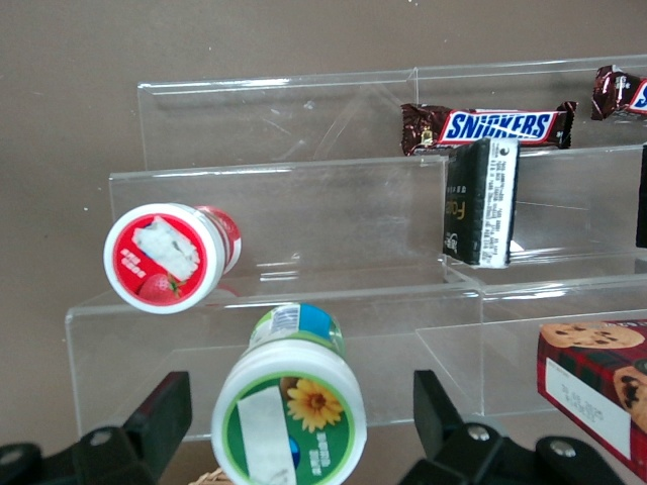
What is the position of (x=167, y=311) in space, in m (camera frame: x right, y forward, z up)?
(-0.079, 0.191, -0.034)

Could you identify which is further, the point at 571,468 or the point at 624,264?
the point at 624,264

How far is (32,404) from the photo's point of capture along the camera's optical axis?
0.363 metres

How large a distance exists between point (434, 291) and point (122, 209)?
21.2 cm

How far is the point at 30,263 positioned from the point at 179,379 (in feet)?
1.028

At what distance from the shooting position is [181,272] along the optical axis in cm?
18.9

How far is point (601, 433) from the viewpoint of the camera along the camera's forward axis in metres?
0.171

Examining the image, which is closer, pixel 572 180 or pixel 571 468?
pixel 571 468

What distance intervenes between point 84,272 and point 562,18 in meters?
0.498

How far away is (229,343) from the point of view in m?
0.225

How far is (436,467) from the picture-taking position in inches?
3.09

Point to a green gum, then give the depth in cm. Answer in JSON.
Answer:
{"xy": [290, 412], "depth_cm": 13.2}

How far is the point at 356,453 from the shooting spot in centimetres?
13.3

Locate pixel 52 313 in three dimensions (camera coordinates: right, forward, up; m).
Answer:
(-0.255, 0.356, -0.065)

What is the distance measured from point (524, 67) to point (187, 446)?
48.0 centimetres

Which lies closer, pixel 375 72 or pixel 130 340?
pixel 130 340

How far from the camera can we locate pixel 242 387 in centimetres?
13.2

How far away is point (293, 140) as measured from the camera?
0.353 m
